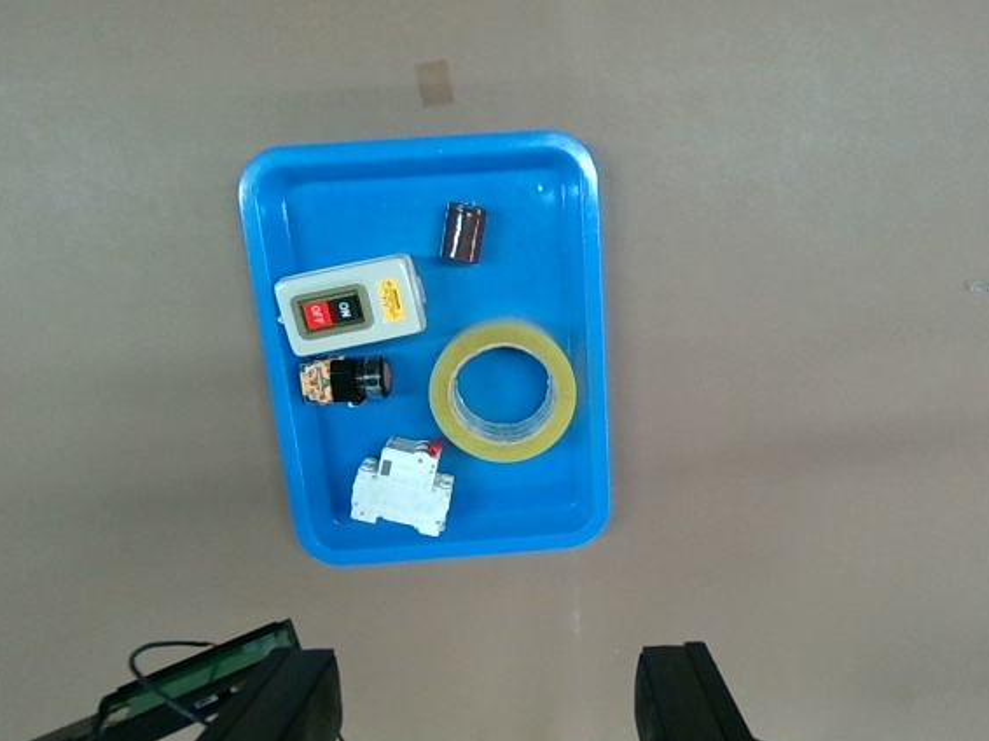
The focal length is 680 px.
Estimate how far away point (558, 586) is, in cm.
62.7
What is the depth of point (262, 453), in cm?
57.5
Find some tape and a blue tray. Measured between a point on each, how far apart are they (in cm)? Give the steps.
Tape: pixel (493, 441), depth ≈ 53.5 cm
Blue tray: pixel (345, 201), depth ≈ 52.1 cm
Gap in the image plane ≈ 21.7 cm
Depth gap = 53.5 - 52.1 = 1.4 cm
Straight-line distance = sqrt(gap in the image plane^2 + depth gap^2) = sqrt(21.7^2 + 1.4^2) = 21.7 cm
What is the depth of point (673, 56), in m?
0.506
